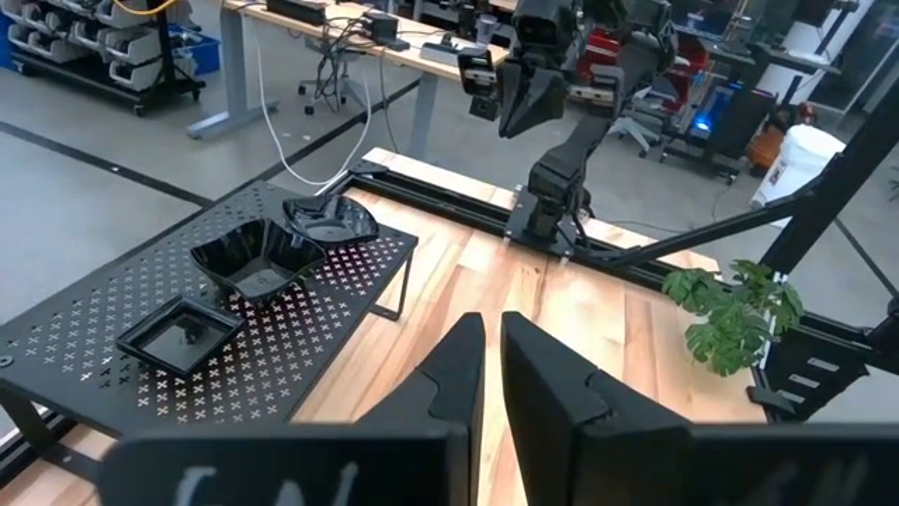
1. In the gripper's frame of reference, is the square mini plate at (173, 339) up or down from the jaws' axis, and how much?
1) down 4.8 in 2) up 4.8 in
1)
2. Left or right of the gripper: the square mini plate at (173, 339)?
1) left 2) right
1)
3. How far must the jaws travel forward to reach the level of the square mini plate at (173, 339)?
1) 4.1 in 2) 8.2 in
2)
